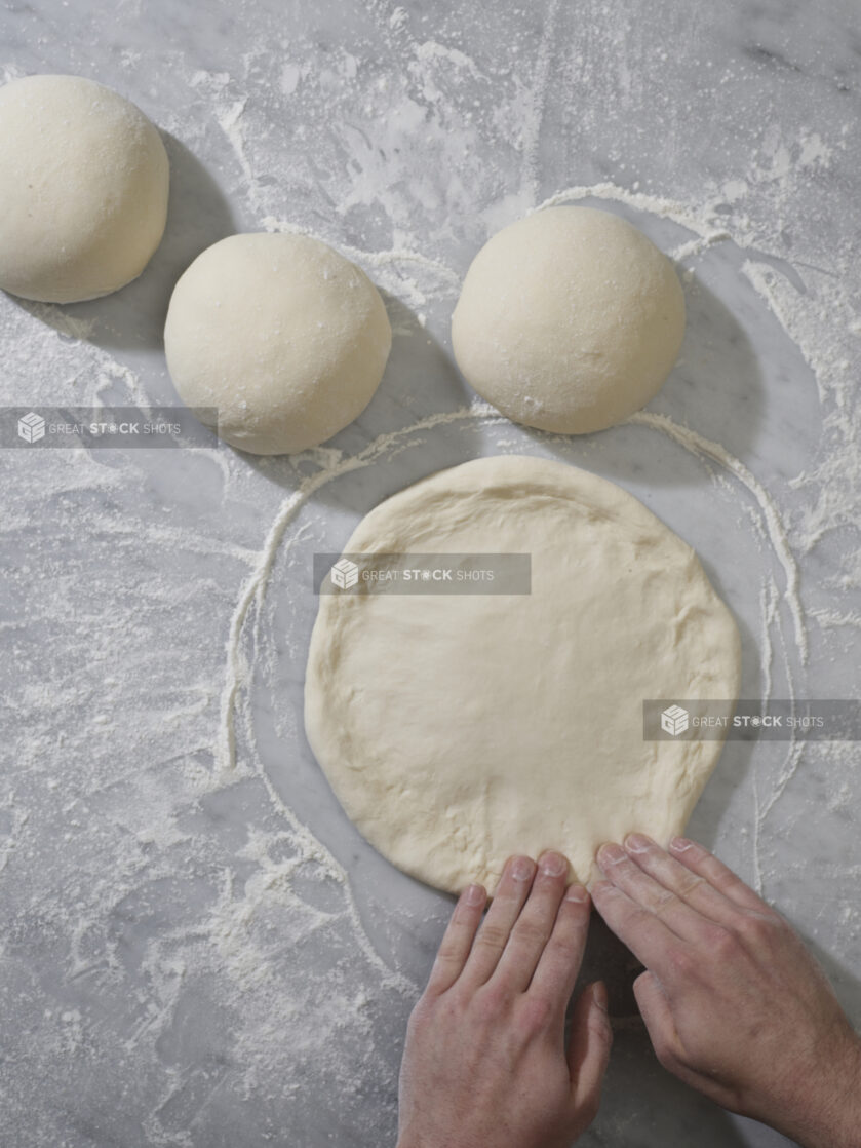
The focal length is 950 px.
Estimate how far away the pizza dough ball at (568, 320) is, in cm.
47.1
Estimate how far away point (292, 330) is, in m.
0.465
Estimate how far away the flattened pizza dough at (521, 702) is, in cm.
49.7
